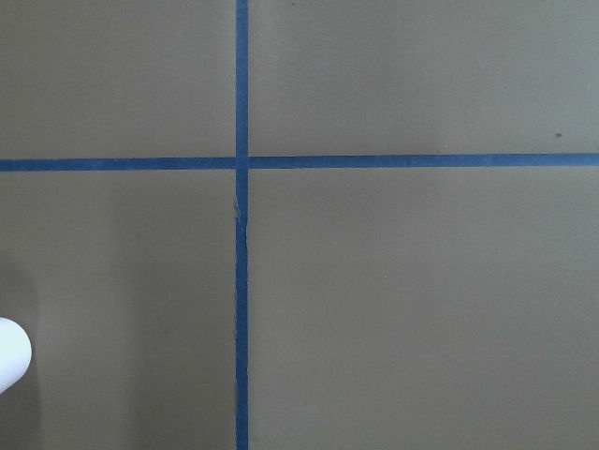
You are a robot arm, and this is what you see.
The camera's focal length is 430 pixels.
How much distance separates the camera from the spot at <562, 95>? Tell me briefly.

Maybe 35.2 cm.

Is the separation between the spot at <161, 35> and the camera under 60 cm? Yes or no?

Yes.

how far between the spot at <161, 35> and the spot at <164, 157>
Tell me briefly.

roughly 10.2 cm

